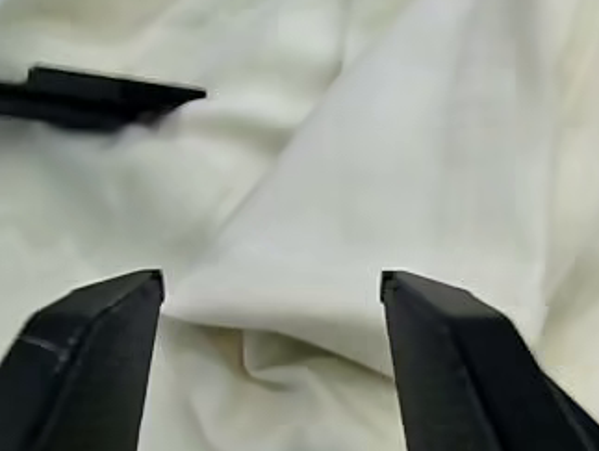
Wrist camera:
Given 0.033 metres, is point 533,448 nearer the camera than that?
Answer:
nope
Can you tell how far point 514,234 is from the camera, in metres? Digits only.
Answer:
0.127
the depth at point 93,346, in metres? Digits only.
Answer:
0.067
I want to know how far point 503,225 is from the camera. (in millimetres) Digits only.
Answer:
128
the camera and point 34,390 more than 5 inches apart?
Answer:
nope
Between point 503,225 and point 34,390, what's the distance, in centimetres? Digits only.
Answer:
10.3
